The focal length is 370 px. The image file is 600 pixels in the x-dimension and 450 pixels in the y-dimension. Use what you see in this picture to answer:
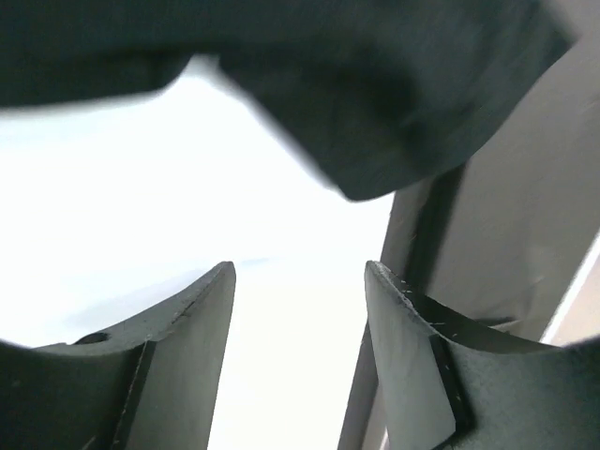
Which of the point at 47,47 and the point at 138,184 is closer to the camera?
the point at 47,47

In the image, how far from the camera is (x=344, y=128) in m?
0.142

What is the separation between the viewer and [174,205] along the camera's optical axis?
138 mm

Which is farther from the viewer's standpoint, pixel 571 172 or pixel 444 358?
pixel 571 172

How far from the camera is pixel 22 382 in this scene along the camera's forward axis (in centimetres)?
4.2

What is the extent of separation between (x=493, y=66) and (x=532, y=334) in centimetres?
20.7

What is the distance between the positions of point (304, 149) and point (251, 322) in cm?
8.9

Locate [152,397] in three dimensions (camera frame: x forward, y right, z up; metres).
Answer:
(0.069, -0.029, -0.033)

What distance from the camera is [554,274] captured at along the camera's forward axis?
0.239 metres

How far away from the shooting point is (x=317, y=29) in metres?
0.119

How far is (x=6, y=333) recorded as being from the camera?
14.2 cm

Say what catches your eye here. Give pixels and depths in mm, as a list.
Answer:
- black t-shirt (375, 84): 136 mm

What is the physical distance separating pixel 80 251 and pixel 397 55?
137mm

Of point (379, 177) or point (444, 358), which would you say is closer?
point (444, 358)

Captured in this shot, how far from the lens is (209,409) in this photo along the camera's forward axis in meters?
0.112

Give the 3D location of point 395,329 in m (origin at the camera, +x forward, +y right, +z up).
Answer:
(0.105, 0.026, -0.030)

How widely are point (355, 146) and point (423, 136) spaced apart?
30 millimetres

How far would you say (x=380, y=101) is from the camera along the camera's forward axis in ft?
0.461
